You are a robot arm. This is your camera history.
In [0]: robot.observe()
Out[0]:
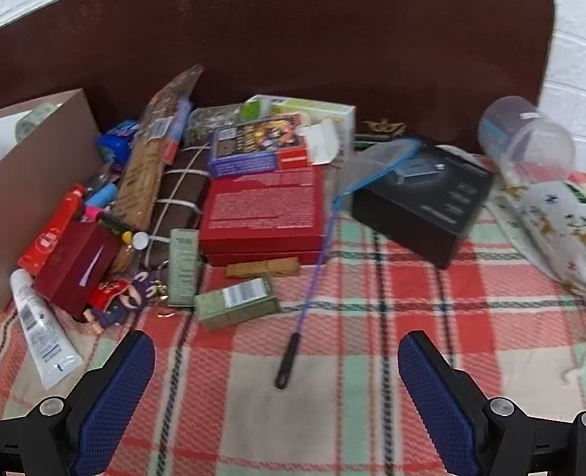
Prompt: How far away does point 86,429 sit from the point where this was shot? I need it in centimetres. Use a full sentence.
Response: Relative to the camera, point 86,429 sits at a depth of 6.0 cm.

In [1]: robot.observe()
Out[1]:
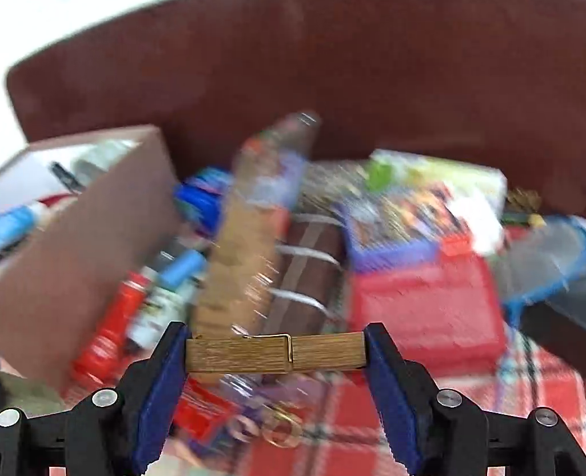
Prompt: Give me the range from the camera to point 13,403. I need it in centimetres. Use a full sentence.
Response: The camera sees point 13,403 at a depth of 10.2 cm.

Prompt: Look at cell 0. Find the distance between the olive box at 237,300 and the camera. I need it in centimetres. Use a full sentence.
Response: The picture puts the olive box at 237,300 at a depth of 25.5 cm.

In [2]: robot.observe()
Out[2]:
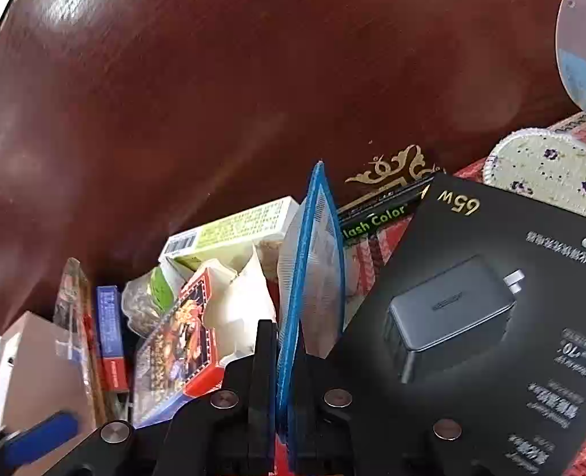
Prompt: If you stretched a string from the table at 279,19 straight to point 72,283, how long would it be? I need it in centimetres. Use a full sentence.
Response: Going straight from the table at 279,19 to point 72,283 covers 22.0 cm.

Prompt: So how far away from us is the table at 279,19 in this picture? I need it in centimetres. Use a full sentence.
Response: By my estimate, the table at 279,19 is 12.8 cm from the camera.

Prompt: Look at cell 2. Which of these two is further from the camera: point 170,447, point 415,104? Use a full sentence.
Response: Between point 170,447 and point 415,104, the greater distance from the camera belongs to point 415,104.

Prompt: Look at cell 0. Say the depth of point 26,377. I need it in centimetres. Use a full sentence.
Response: The range from the camera to point 26,377 is 22.7 cm.

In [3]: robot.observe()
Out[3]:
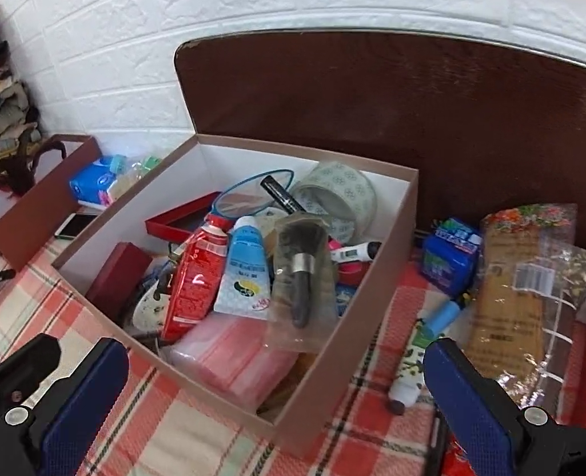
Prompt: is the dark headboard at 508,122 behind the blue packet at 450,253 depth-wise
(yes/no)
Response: No

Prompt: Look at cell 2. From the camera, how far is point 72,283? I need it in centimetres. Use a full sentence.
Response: Point 72,283 sits 21.9 cm from the camera.

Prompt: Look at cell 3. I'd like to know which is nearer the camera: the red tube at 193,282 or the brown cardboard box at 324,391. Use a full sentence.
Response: Of the red tube at 193,282 and the brown cardboard box at 324,391, the camera is closer to the brown cardboard box.

